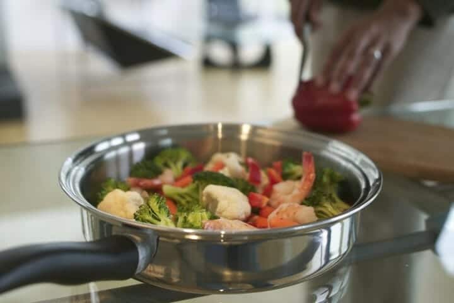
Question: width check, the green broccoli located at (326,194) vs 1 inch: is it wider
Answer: yep

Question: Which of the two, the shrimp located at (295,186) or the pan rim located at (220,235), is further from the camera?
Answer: the shrimp

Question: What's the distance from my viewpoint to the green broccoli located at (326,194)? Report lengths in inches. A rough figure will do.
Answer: around 33 inches

